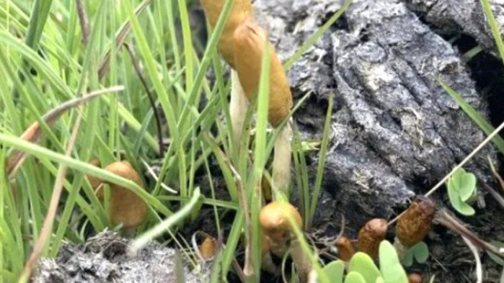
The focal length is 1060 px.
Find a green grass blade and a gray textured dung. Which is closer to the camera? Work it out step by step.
Green grass blade: at (321, 161), depth ≈ 31.8 cm
Gray textured dung: at (396, 60), depth ≈ 35.5 cm
Depths: 31.8 < 35.5
Closer to the camera: green grass blade
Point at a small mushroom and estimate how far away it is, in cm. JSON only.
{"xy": [277, 92], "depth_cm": 29.7}
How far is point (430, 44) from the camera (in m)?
0.356
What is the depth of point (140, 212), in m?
0.324
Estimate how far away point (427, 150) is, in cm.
33.3
